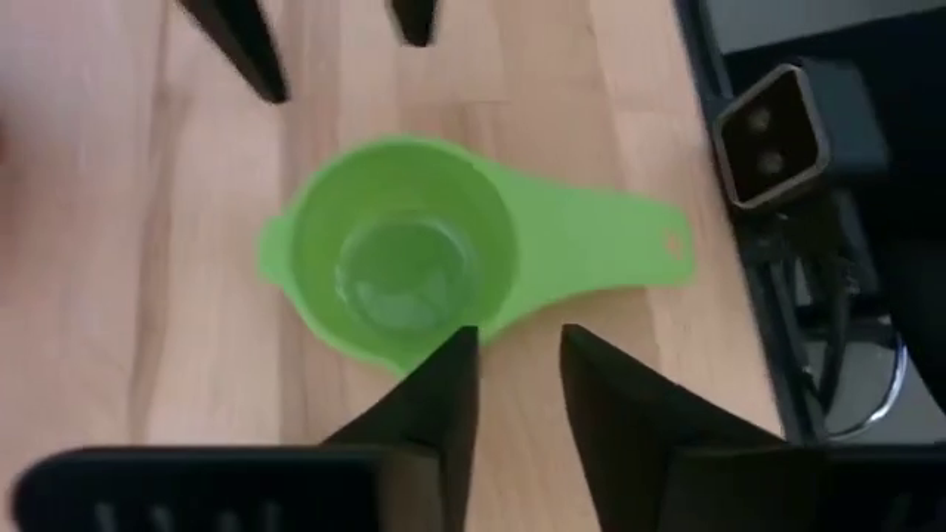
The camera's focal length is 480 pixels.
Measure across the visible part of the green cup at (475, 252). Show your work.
Actual size ≈ 6.2 cm
Opposite edges: (438, 140), (502, 330)
Size in pixels = √((502 - 438)² + (330 - 140)²) = 200 px
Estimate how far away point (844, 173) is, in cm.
16.0
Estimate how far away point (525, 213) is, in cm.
14.9
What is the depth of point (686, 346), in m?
0.187
